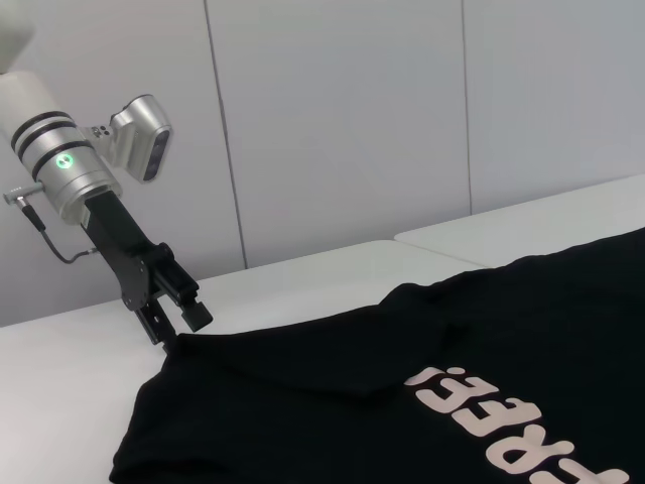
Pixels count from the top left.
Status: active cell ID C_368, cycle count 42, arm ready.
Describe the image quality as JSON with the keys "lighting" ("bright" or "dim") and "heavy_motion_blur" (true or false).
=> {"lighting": "bright", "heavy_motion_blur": false}
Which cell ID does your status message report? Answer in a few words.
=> C_368
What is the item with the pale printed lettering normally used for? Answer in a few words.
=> Wearing as clothing
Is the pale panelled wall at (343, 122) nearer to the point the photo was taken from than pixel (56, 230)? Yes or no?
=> No
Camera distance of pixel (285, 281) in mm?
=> 753 millimetres
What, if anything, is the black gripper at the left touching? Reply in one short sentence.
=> It is touching the edge of a piece of black fabric.
